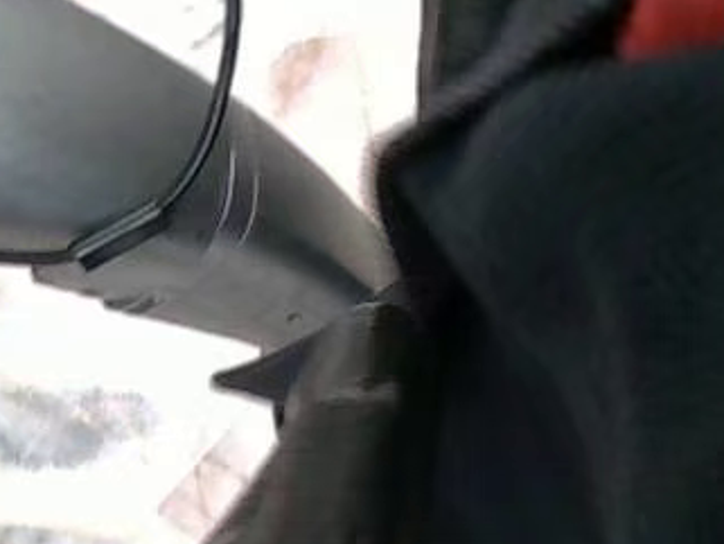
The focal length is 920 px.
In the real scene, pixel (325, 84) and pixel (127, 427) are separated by 44.2 cm, point to point.
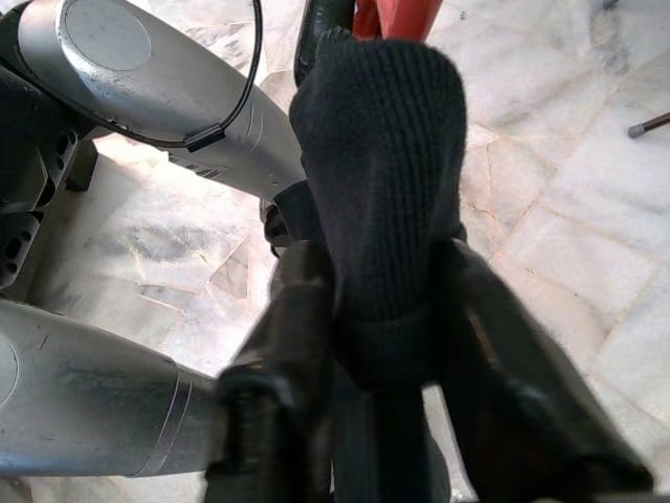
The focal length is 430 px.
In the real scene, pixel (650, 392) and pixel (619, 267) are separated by 23.0 cm, point to point.
